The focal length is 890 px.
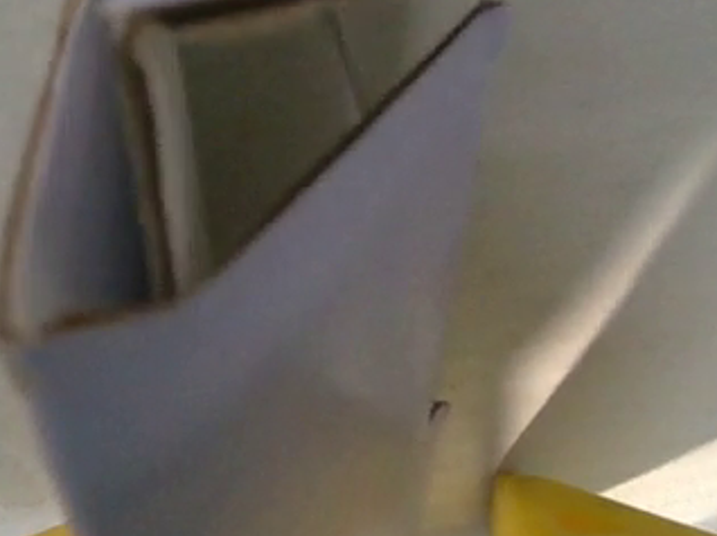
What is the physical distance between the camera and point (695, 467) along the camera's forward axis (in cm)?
12.9

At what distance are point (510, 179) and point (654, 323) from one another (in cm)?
3.0

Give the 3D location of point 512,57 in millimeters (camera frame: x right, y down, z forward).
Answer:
(19, -26, 107)

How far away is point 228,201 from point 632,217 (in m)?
0.052

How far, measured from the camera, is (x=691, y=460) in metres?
0.128

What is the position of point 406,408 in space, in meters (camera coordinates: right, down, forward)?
(0.006, 0.016, 0.105)

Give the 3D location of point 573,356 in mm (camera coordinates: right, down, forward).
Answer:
(29, 12, 119)

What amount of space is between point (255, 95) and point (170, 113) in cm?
1.0

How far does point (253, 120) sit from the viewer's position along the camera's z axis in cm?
10.4

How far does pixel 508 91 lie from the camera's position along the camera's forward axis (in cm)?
10.8

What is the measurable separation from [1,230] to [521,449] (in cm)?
7.2

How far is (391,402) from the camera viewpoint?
99 mm

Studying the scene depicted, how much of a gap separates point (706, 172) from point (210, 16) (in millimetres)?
67

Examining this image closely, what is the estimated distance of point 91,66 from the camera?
0.098 metres

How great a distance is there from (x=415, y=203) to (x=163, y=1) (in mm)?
37

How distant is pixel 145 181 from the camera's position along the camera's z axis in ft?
0.322

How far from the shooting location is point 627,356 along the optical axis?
121mm

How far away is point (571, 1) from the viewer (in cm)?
10.7
